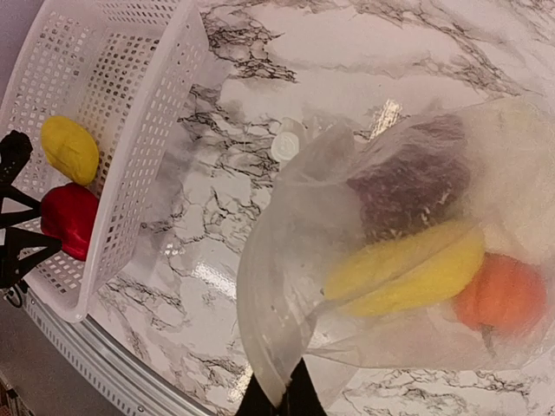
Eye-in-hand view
pixel [382, 131] range from camera - 249 millimeters.
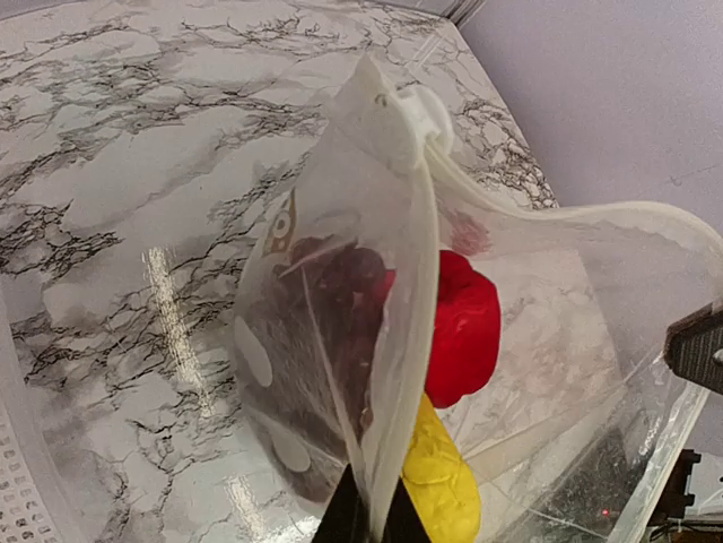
pixel [576, 122] range from camera - 491 millimeters.
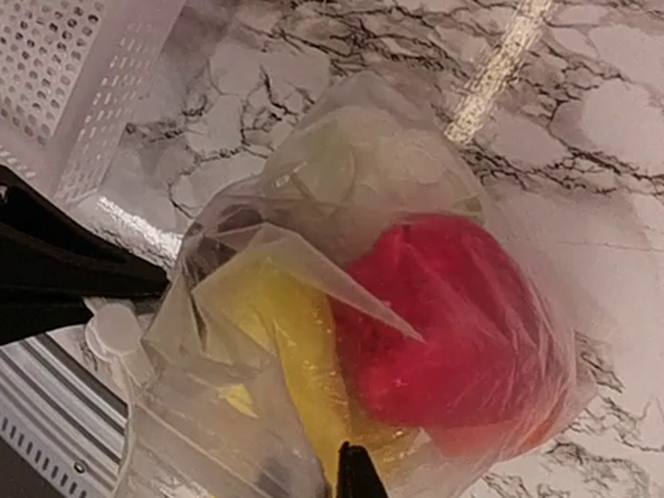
pixel [64, 374] range from camera - 374 millimeters.
